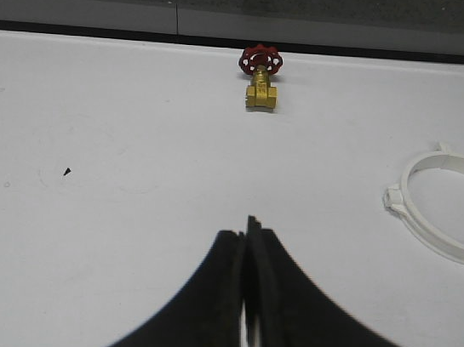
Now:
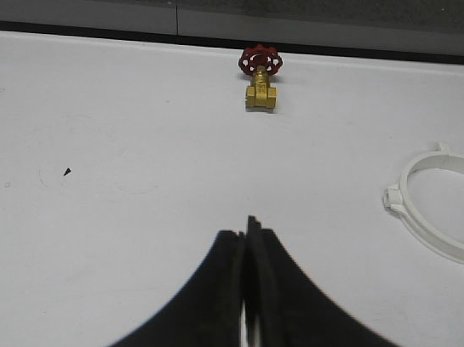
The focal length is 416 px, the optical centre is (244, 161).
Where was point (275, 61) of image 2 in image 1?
[275, 61]
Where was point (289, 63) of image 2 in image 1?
[289, 62]
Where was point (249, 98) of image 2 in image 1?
[249, 97]
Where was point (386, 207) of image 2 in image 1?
[386, 208]
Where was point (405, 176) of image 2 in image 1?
[406, 176]
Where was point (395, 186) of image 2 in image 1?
[396, 186]
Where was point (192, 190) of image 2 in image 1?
[192, 190]
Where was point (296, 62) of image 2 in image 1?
[297, 62]
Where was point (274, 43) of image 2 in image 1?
[275, 43]
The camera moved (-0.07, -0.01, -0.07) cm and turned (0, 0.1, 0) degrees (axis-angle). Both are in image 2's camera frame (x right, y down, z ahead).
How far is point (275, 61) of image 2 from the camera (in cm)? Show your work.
Match in image 1: (275, 61)
Lens distortion: small
With the camera's turn undone = (275, 61) rotated by (0, -0.1, 0) degrees = (274, 61)
Parallax in x = 274 − 275 = -1 px, too small to triangulate
Estimated depth ≈ 51.5 cm
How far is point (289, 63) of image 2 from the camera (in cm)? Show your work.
Match in image 1: (289, 62)
Lens distortion: small
With the camera's turn undone = (289, 62) rotated by (0, -0.1, 0) degrees = (288, 62)
Parallax in x = 288 − 289 = -1 px, too small to triangulate
Estimated depth ≈ 55.0 cm
